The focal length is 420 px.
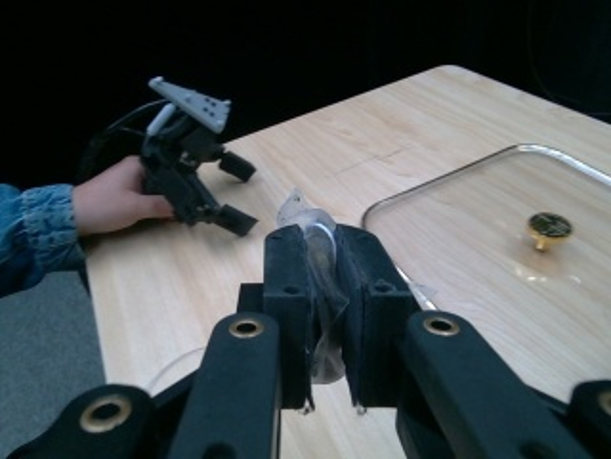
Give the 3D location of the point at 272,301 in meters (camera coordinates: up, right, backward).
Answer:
(-0.013, -0.006, -0.075)

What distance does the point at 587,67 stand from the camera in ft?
4.685

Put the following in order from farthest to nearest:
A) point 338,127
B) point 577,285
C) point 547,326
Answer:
point 338,127 > point 577,285 > point 547,326

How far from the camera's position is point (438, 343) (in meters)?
0.066

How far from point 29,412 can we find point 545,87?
1.901m

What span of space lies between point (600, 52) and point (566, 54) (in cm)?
9.2

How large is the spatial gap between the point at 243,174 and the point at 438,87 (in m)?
0.335

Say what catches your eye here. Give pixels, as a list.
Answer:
- small clear plastic sachet (317, 234)

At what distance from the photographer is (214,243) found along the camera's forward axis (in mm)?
420

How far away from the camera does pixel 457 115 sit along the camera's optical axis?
1.823ft

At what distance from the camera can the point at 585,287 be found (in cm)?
34.0

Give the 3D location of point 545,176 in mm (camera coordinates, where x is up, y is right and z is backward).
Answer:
(55, 250, -446)

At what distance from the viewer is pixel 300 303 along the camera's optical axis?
75mm

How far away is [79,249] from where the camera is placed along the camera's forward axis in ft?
1.342

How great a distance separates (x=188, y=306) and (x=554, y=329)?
29.2 centimetres

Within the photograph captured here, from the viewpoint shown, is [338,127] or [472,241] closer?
[472,241]

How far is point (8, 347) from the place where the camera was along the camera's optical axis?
45.74 inches

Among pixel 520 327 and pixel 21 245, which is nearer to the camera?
pixel 520 327
